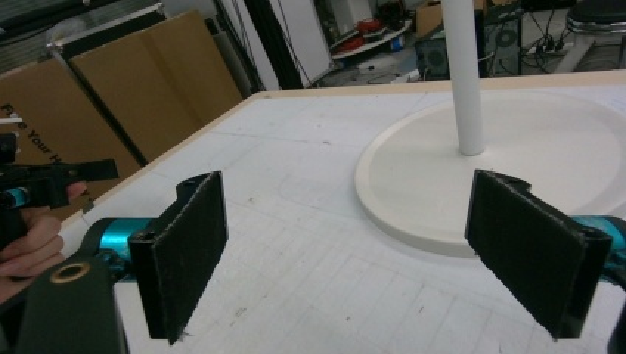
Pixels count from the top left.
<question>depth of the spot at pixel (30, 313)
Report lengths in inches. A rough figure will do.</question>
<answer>2</answer>
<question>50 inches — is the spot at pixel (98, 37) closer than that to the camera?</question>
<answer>Nope</answer>
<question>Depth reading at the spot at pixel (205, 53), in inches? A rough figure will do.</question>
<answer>82</answer>
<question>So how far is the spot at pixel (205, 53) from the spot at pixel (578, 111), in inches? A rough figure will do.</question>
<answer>85</answer>
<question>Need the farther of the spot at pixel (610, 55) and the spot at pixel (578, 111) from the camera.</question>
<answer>spot at pixel (610, 55)</answer>
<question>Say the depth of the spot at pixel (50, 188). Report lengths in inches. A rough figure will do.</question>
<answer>11</answer>
